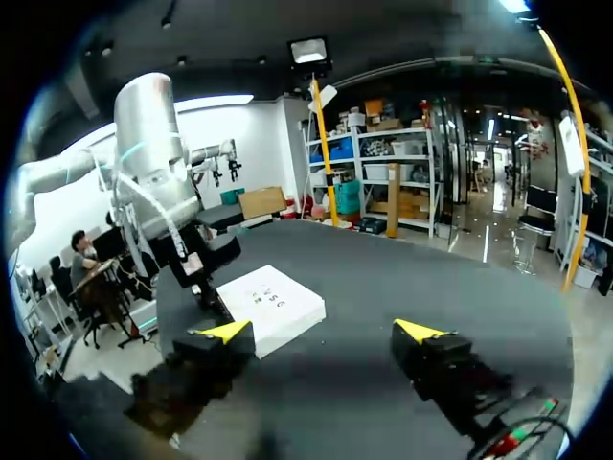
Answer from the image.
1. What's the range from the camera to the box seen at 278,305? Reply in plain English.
Looking through the camera, the box seen at 278,305 is about 0.3 m away.
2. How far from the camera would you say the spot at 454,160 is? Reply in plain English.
The spot at 454,160 appears at a camera distance of 2.1 m.
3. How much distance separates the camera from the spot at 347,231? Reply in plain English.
The picture puts the spot at 347,231 at a depth of 0.8 m.
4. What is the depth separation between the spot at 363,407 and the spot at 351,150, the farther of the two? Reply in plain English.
The distance from the camera to the spot at 351,150 exceeds that to the spot at 363,407 by 2.7 m.
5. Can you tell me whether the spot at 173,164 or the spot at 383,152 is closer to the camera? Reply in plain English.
Depth-wise, of the spot at 173,164 and the spot at 383,152, the nearer is the spot at 173,164.
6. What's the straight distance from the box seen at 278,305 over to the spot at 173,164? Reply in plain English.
As the crow flies, the box seen at 278,305 to the spot at 173,164 is 0.3 m.
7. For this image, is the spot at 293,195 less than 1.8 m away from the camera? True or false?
False
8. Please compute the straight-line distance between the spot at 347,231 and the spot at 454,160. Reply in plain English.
As the crow flies, the spot at 347,231 to the spot at 454,160 is 2.4 m.
